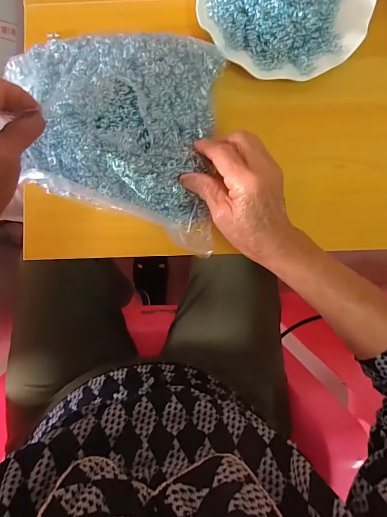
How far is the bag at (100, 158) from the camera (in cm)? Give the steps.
Edge pixels: (189, 36), (190, 252)
Real size ≈ 21.6 cm
Apparent size = √((190 - 189)² + (252 - 36)²) = 216 px
Focal length ≈ 340 px
Distance from the camera = focal length · real size / apparent size = 340 · 21.6 / 216 = 34.0 cm
